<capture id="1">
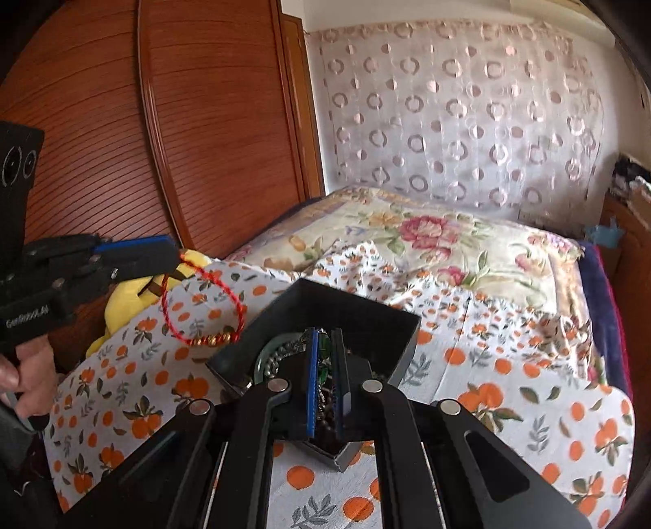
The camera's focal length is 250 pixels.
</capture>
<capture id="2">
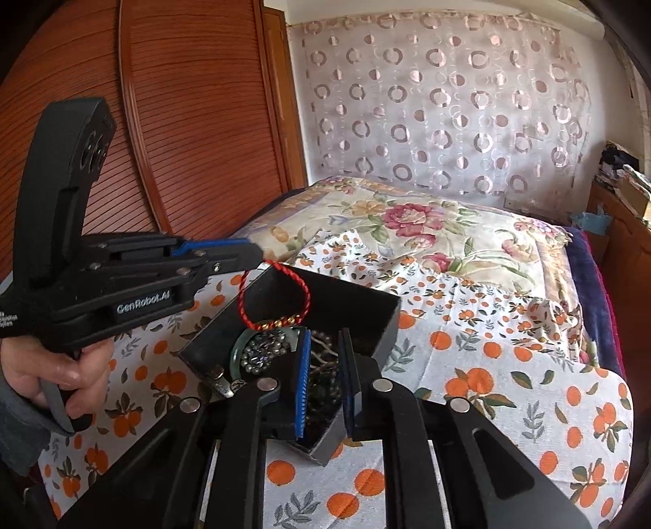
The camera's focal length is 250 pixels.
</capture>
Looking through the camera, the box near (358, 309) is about twenty centimetres away.
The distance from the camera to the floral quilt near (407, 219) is ninety-seven centimetres.
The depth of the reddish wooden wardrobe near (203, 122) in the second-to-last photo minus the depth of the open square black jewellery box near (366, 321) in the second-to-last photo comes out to fifty-two centimetres.
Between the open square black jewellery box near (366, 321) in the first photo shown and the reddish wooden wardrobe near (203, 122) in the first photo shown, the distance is ninety-four centimetres.
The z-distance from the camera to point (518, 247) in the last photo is seventy-three centimetres.
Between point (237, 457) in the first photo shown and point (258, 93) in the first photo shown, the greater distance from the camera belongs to point (258, 93) in the first photo shown.
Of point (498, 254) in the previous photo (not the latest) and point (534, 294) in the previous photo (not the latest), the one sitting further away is point (498, 254) in the previous photo (not the latest).
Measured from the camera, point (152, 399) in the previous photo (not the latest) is twenty centimetres away.
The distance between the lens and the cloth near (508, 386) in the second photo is fifteen centimetres.
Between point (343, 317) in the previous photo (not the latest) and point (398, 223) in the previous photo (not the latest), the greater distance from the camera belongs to point (398, 223) in the previous photo (not the latest).
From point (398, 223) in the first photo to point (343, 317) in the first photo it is ninety-two centimetres.
